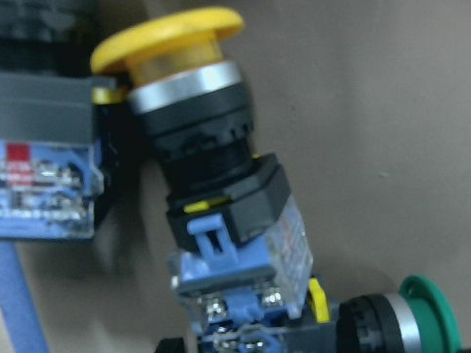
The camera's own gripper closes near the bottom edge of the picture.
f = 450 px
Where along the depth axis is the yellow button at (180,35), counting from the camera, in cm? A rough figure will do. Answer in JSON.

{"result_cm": 10}

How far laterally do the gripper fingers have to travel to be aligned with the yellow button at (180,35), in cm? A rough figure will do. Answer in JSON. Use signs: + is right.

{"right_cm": -3}

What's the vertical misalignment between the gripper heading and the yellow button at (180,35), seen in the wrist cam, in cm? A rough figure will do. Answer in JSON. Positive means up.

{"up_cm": 10}

